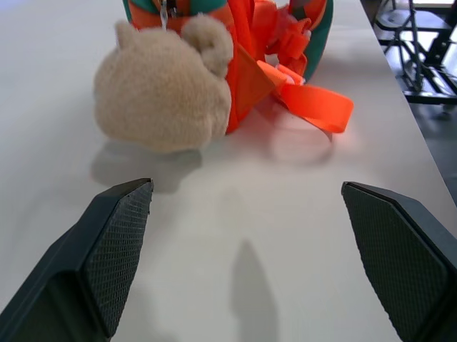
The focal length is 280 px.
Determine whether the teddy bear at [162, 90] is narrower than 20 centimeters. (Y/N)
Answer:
Y
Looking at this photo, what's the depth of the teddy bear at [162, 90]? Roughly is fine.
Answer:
Measured from the camera, the teddy bear at [162, 90] is 14 centimeters away.
